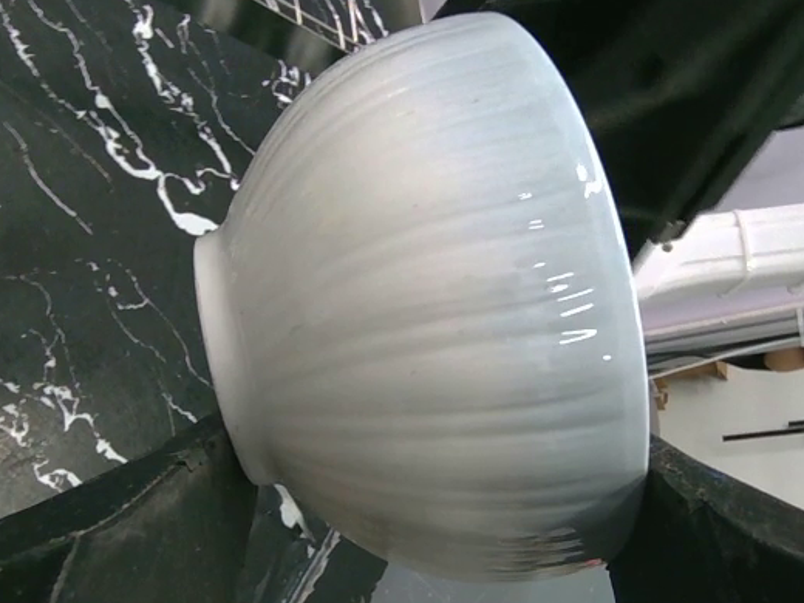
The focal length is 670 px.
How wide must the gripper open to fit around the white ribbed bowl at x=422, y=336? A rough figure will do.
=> That'd be about 0.07 meters.
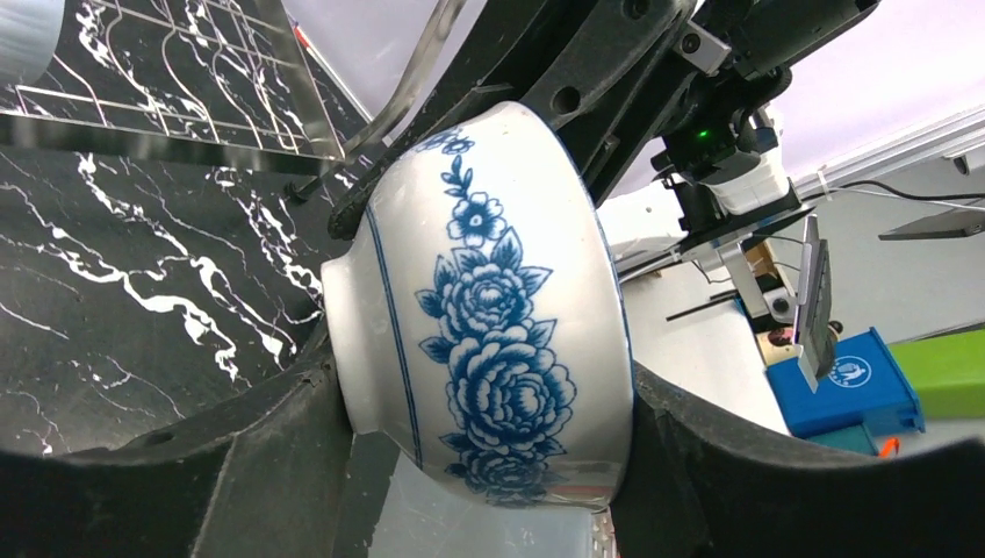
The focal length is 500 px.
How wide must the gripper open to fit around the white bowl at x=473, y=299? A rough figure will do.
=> That'd be about 0.06 meters.
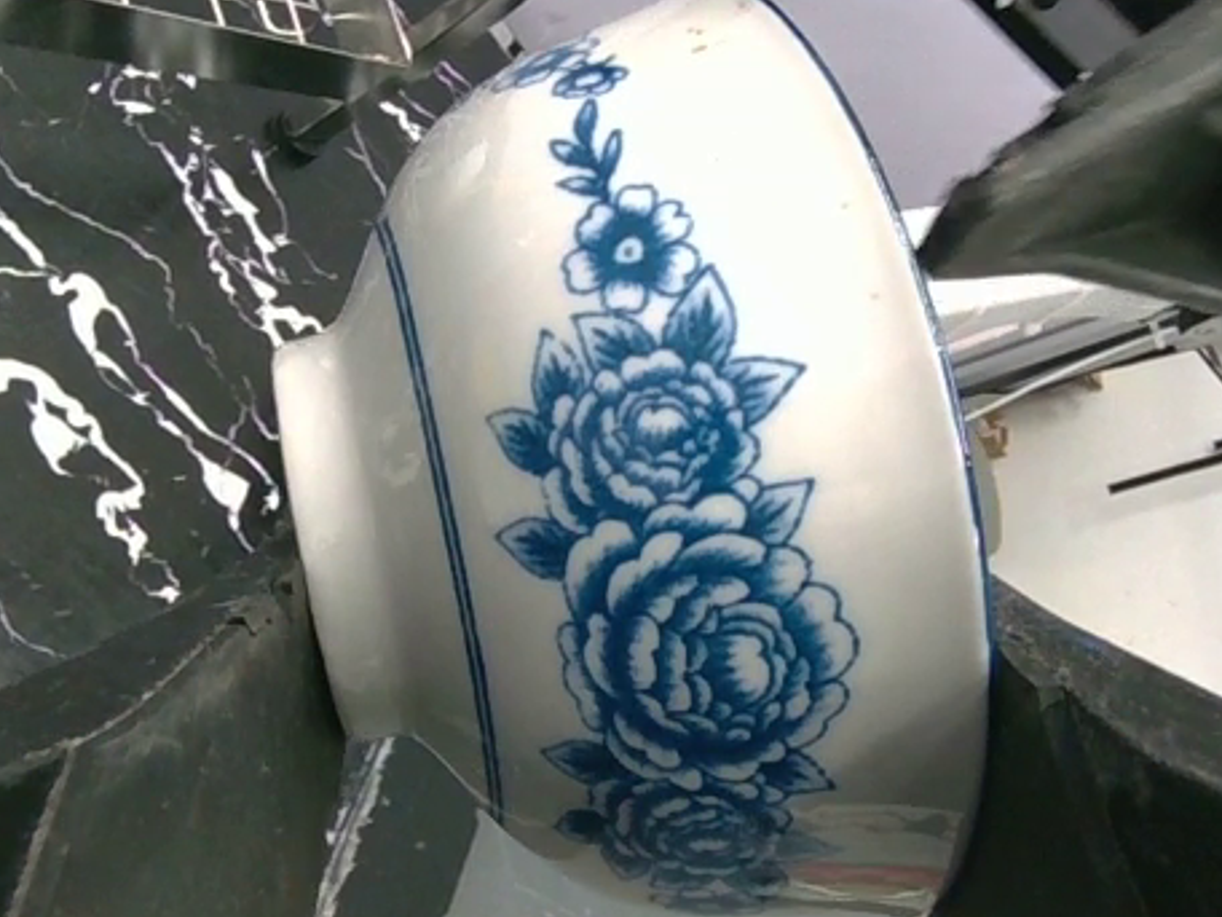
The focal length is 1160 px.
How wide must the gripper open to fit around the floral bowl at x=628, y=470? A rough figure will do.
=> That'd be about 0.06 meters.
